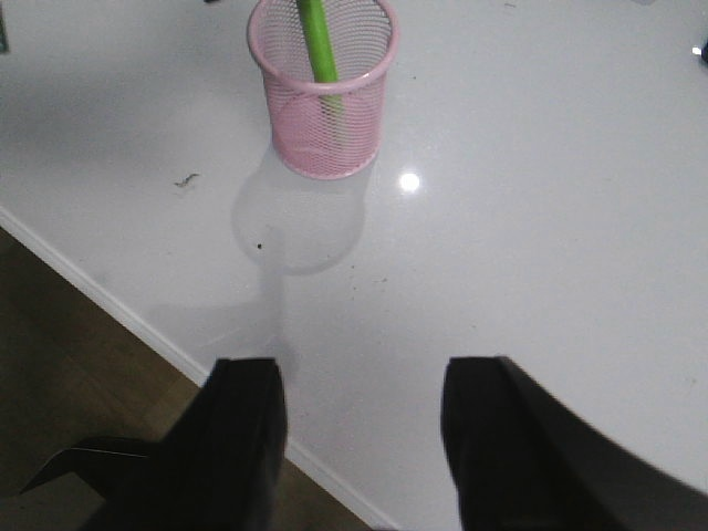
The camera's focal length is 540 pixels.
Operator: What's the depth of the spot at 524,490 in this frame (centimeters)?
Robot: about 8.1 cm
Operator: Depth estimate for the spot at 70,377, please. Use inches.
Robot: about 44.6 in
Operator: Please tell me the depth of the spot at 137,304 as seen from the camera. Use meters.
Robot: about 0.351 m
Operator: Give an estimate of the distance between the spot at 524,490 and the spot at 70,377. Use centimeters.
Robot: about 123.3 cm
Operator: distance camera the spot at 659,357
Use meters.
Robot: about 0.344 m
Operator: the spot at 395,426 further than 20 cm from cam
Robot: yes
